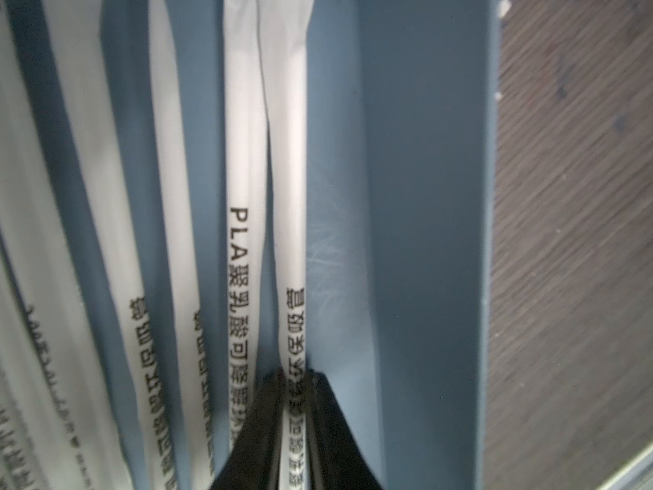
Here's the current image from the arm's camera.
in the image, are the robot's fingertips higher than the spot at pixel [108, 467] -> Yes.
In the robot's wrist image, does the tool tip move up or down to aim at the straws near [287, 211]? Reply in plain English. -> Move the hand up.
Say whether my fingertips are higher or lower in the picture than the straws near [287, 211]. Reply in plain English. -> The fingertips are lower in the picture.
